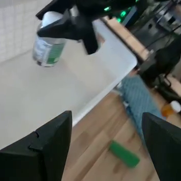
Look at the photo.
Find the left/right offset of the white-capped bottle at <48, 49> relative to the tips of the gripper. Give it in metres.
Left 0.111 metres.
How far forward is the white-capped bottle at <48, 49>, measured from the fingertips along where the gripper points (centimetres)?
26.3 centimetres.
